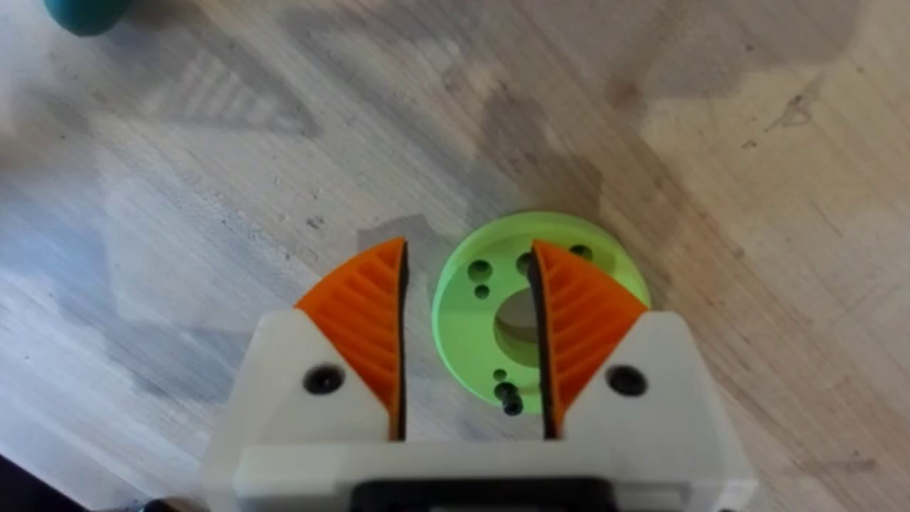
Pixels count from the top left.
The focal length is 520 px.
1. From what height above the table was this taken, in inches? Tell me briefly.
The camera is at 8.0 inches.
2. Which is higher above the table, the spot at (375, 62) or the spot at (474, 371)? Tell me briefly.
The spot at (474, 371) is higher.
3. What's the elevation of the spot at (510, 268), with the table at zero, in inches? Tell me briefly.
It's 0.8 inches up.
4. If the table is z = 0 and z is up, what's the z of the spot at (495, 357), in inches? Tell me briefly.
It's 0.8 inches up.
